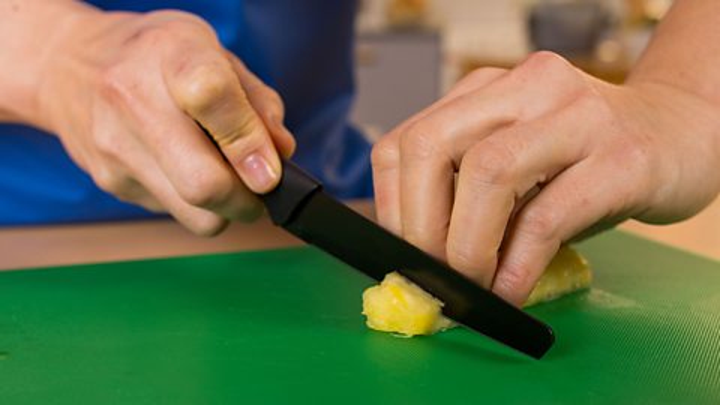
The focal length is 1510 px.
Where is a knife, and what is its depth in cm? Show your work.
Location: (396, 257)
Endpoints: (273, 191), (549, 347)
Size in the image = sqrt((549 - 273)^2 + (347 - 191)^2) = 317 px
Physical size ≈ 12.5 cm
Distance = focal length * physical size / size in the image = 1510 * 12.5 / 317 = 59.5 cm
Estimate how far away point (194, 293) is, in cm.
64.2
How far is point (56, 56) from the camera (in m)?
0.68
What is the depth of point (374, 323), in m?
0.59
